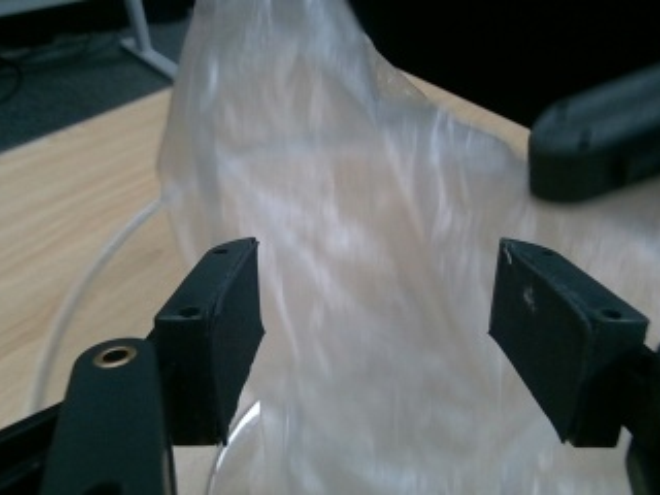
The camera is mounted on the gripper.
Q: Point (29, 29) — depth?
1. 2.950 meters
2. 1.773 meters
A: 2
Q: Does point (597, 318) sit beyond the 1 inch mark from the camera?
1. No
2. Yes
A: 2
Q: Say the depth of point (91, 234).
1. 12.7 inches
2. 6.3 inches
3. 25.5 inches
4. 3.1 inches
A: 1
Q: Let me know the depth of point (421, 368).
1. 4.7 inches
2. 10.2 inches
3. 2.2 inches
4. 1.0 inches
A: 2
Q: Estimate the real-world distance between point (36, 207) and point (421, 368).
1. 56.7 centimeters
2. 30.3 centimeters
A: 2
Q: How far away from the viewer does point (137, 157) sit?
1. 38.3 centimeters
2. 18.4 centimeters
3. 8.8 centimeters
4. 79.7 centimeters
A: 1
